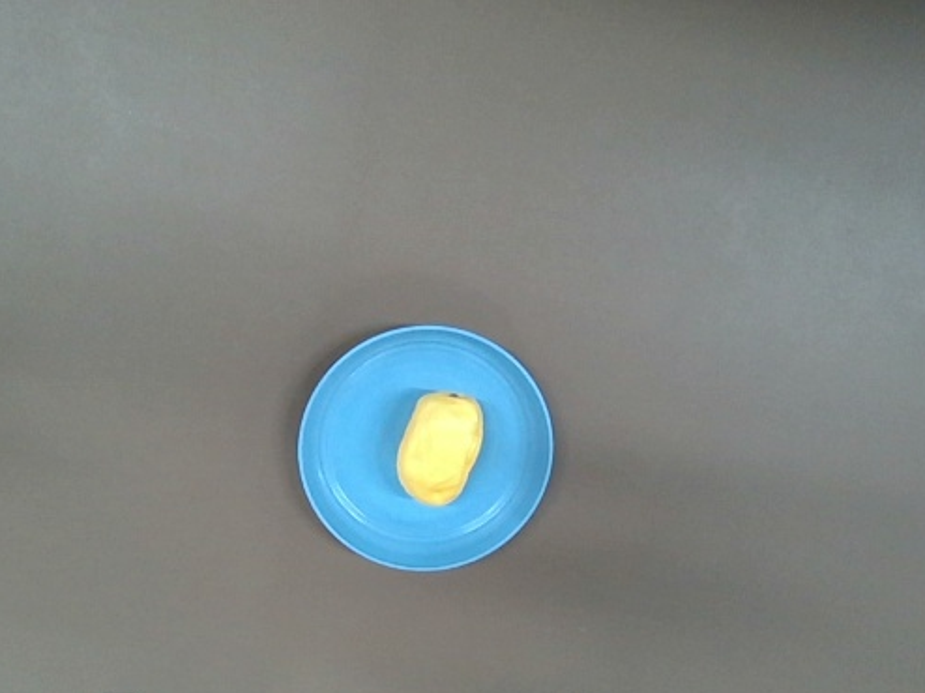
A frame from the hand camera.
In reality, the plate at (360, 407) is 199mm wide.
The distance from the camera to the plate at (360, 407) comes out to 567mm.
